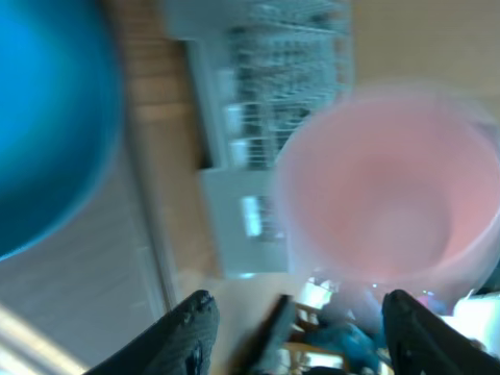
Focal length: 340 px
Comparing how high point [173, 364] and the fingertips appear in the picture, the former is lower.
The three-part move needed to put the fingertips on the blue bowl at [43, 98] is 17.6 cm left, 2.6 cm up and 16.5 cm forward.
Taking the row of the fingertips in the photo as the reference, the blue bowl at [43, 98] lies above it.
